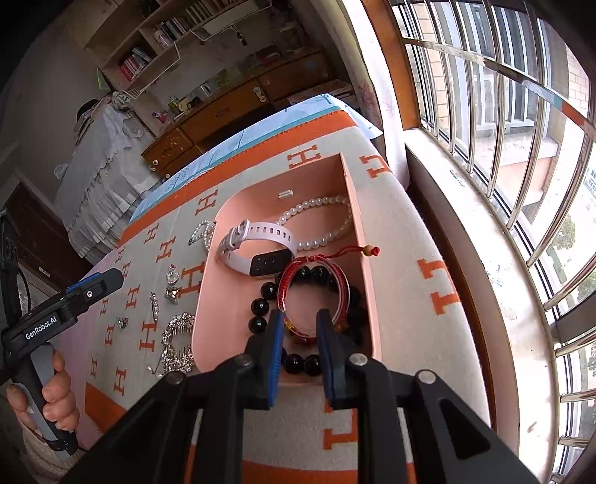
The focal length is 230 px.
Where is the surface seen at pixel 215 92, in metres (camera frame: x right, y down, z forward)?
(-0.475, -0.933, 0.988)

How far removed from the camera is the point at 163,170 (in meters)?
1.169

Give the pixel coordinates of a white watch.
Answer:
[256,245]

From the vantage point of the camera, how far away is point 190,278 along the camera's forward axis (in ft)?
0.861

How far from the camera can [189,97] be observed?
118.8 centimetres

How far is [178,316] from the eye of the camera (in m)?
0.228

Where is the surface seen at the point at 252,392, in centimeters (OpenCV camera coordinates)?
(-1.5, 4.5, 6.5)

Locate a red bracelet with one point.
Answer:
(317,275)

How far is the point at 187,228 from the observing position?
0.333m

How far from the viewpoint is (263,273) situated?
0.201 metres

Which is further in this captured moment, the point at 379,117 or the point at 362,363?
the point at 379,117

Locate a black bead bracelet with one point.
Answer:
[260, 309]

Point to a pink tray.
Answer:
(219, 290)

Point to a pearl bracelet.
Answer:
[321,220]

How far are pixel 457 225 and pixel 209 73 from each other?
1681 millimetres

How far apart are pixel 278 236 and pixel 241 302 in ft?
0.250

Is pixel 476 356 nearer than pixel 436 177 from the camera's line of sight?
Yes

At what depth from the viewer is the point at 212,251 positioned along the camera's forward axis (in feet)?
0.629

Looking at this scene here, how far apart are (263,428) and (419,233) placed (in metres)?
0.195

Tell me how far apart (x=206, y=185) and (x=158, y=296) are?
0.221 m

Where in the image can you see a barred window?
(503, 111)

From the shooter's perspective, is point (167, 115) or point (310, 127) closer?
point (310, 127)

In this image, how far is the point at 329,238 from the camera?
0.193 m
